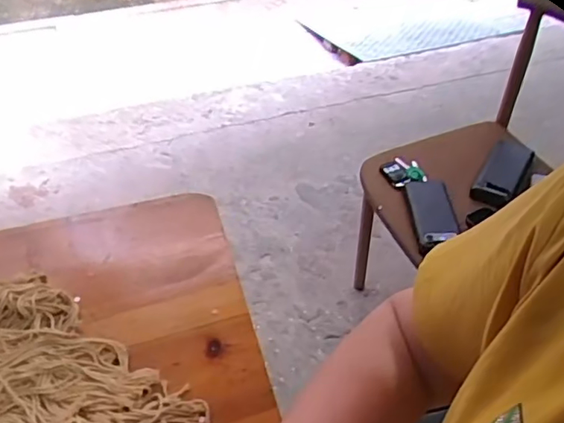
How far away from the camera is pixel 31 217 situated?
1.502 meters

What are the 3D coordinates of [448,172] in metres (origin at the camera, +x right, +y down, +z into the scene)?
(0.316, -0.074, 1.041)

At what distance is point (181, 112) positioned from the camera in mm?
1752

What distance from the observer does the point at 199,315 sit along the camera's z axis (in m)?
0.474

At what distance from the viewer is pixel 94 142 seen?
1.692 m

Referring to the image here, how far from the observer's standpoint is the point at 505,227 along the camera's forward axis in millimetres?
324

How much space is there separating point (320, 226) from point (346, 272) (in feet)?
0.575

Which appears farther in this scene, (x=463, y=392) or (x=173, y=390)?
(x=173, y=390)

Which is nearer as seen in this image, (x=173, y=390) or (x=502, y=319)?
(x=502, y=319)

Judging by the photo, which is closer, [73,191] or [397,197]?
[397,197]

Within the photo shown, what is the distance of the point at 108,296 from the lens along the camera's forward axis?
0.487m

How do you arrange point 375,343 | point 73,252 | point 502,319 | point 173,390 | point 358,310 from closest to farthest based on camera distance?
point 502,319
point 375,343
point 173,390
point 73,252
point 358,310

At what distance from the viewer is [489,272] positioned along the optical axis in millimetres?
312

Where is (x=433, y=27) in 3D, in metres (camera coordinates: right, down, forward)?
(0.624, -0.754, 2.260)

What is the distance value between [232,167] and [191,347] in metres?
1.183

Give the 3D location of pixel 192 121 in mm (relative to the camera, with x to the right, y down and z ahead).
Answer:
(-283, -286, 1741)

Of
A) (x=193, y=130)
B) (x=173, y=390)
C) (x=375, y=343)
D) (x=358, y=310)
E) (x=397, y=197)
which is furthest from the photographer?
(x=193, y=130)

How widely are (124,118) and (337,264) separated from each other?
33.68 inches

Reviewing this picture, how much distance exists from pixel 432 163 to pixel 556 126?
0.881 metres

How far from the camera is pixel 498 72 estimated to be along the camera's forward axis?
1.959m

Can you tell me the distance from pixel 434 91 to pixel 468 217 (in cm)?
108.5

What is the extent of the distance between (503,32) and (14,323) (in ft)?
7.466

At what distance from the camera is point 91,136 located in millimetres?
1707
